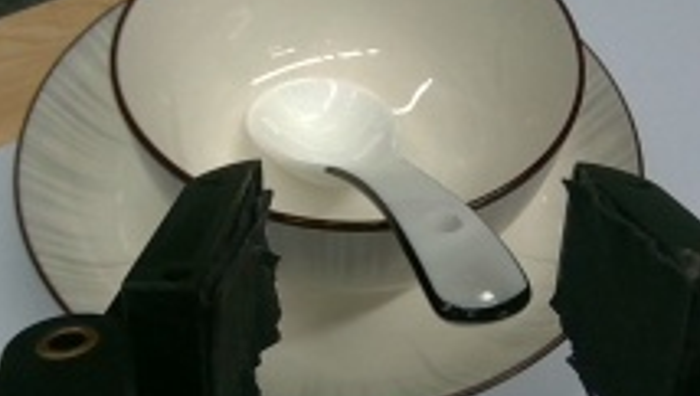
- distance from camera to the white spoon @ [387, 194]? Tell me briefly.
- Roughly 14.0 centimeters from the viewpoint.
- What is the distance between the camera and the bowl @ [345, 50]? Tell me briefly.
- Looks like 22.3 centimeters.
- Find the real distance, not the image one, between the bowl @ [345, 50] and the white spoon @ [387, 194]. Tell me briefly.
- ~9.5 centimeters
- Please report the distance between the lens and the surface at [570, 391]. Tell me briefly.
- Roughly 19.6 centimeters.
- Tell which is farther away: the surface at [260, 86] or the surface at [652, 135]. Answer in a sentence.
- The surface at [652, 135] is further away.
- Estimate the camera's range to the surface at [80, 368]. Tell me briefly.
- Depth: 6.6 centimeters.
- How far is the surface at [616, 116] away from the surface at [570, 391]? Tell me briefly.
- About 8.3 centimeters apart.
- Say the depth of the surface at [616, 116]. Answer in a sentence.
- I'd estimate 21.6 centimeters.
